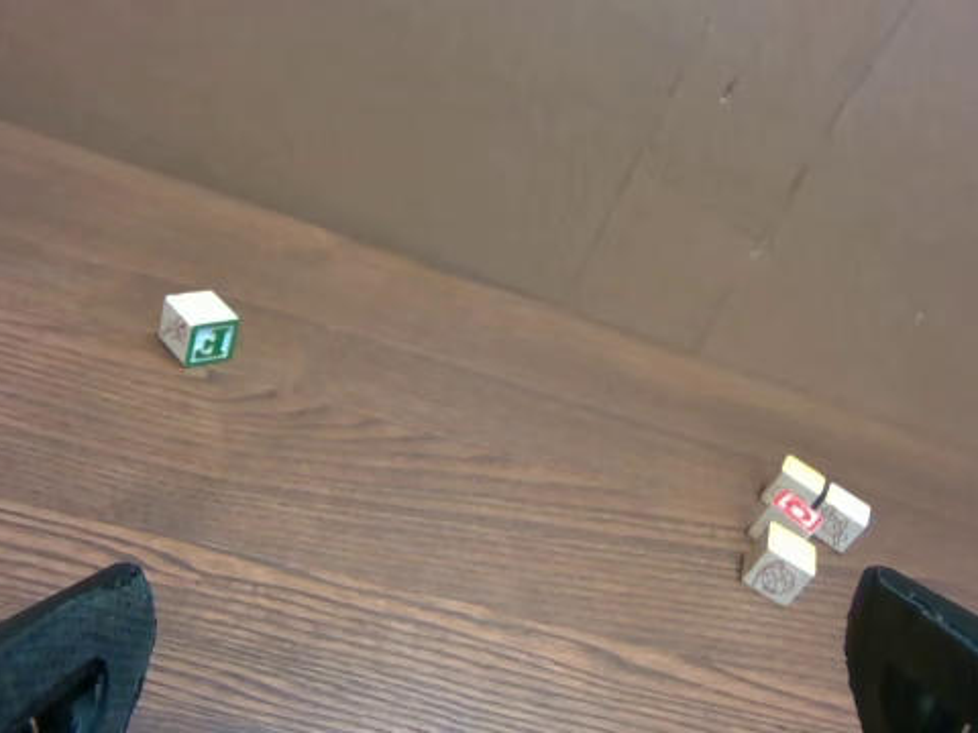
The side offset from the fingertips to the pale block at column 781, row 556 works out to 0.17 m right.
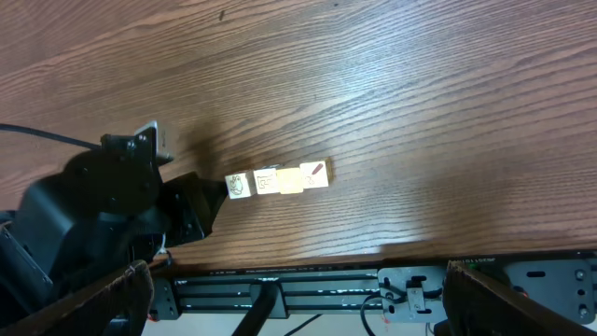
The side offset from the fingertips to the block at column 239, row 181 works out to 0.07 m left.
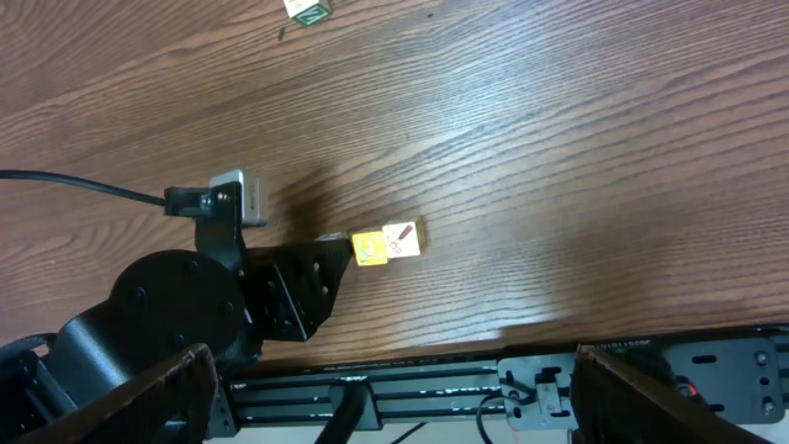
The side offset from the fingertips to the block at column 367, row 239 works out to 0.02 m left.
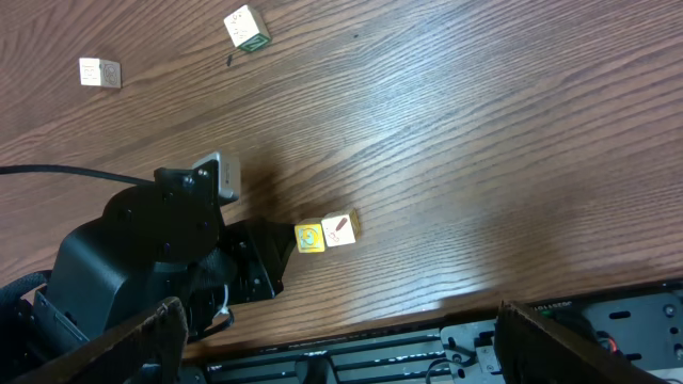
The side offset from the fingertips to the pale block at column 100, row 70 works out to 0.28 m left.
